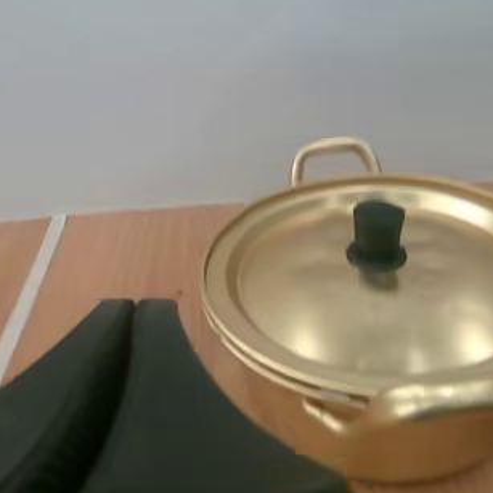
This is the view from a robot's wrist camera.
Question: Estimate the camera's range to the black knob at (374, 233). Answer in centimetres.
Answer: 27.7 centimetres.

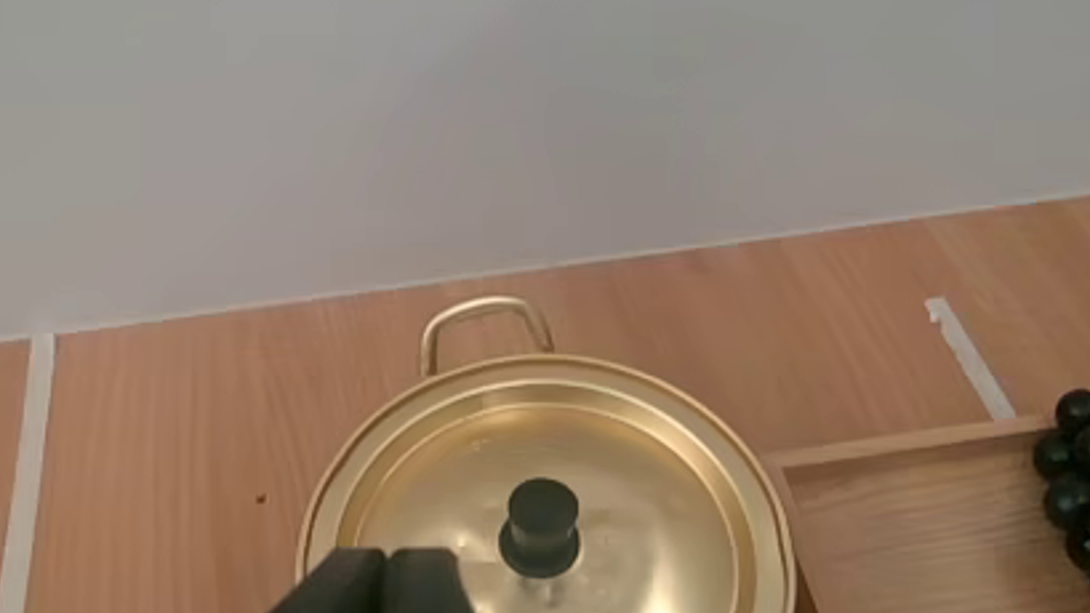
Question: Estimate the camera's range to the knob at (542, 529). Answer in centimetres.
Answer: 33.3 centimetres.

